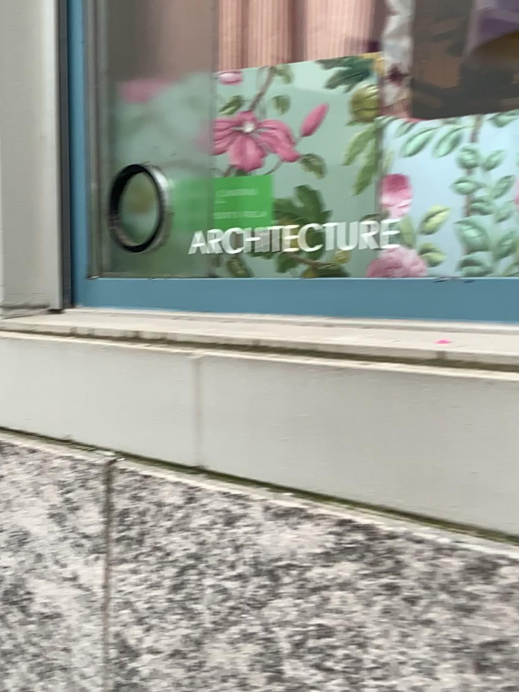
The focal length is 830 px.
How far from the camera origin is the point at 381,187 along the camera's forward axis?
3.46 feet

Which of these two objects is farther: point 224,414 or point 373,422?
point 224,414

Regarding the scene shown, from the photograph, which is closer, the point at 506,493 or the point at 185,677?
the point at 506,493

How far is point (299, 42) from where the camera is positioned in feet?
4.79

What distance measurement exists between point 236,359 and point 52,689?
55 centimetres

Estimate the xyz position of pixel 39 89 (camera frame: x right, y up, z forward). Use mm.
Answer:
(-345, 403, 1308)

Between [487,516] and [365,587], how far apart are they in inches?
5.6

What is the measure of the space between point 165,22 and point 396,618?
1.15m

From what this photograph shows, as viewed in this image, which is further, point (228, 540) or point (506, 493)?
point (228, 540)

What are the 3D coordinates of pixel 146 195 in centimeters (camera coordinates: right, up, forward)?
(-18, 24, 134)

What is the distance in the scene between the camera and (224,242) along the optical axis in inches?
48.3

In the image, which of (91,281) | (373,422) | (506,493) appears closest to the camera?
(506,493)

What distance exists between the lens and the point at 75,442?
109 cm

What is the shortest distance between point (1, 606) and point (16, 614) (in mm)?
38

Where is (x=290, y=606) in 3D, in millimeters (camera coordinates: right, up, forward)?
(32, -267, 854)

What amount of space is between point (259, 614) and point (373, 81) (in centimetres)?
75

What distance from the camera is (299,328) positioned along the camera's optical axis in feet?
3.03

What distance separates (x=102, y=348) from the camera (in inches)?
41.8

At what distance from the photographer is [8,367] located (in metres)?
1.18

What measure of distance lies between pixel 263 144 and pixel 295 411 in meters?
0.57

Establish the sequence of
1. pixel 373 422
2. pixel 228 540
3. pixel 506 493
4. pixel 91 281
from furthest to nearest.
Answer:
pixel 91 281 → pixel 228 540 → pixel 373 422 → pixel 506 493

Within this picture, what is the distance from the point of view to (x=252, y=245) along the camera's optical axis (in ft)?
3.94

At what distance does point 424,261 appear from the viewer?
39.1 inches
